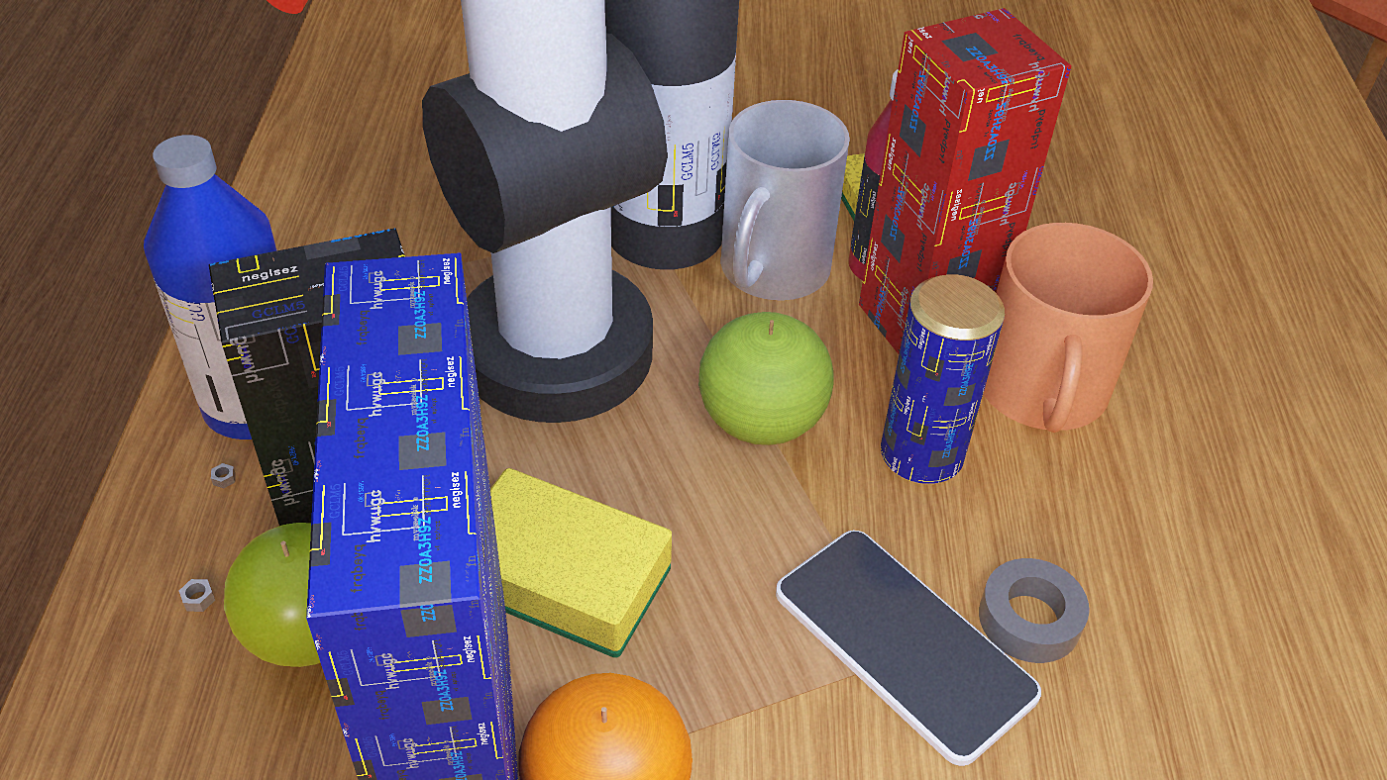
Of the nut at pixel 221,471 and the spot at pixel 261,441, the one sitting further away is the nut at pixel 221,471.
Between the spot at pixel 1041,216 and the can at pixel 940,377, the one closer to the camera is the can at pixel 940,377.
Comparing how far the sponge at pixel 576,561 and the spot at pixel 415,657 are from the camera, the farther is the sponge at pixel 576,561.
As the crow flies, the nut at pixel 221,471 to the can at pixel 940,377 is 17.2 inches.
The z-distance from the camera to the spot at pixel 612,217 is 37.3 inches.
